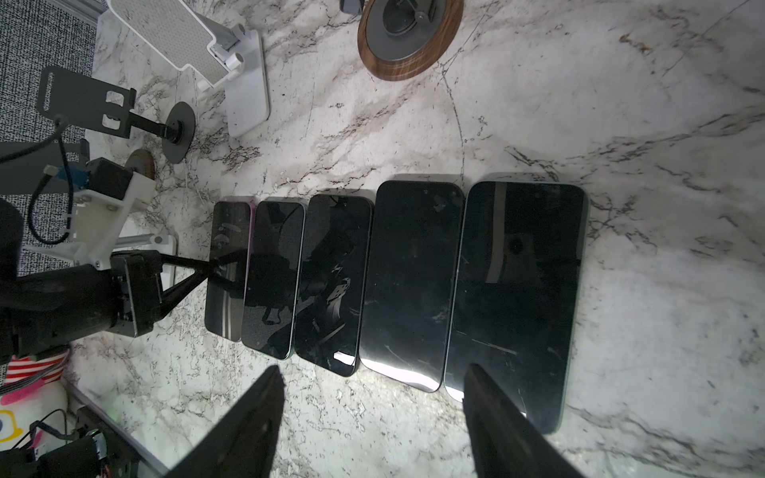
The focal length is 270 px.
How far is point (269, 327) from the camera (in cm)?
27.6
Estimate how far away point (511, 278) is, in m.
0.175
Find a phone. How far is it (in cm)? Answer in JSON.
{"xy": [418, 210], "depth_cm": 20.8}
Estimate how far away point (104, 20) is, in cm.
56.0
